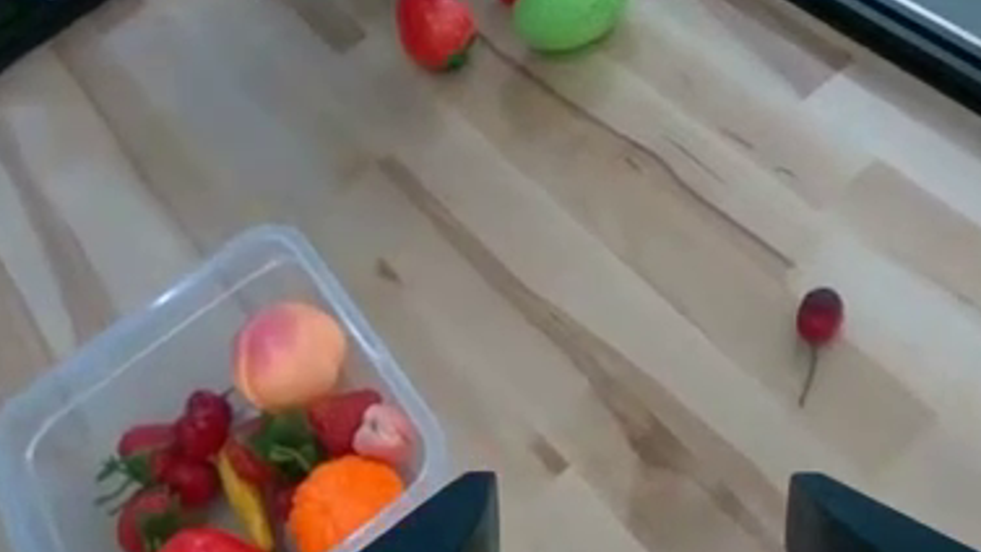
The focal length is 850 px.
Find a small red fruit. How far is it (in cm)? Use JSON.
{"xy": [823, 303], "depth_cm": 37.9}
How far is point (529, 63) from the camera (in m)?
0.504
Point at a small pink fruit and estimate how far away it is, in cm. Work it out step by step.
Pixel: (290, 339)
Edges: (235, 356), (344, 356)
Size in the image = 344 - 235 = 109 px
Actual size ≈ 4.9 cm
Distance from the camera = focal length · actual size / size in the image = 850 · 4.9 / 109 = 38.2 cm
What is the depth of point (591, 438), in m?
0.389
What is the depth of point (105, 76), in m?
0.579
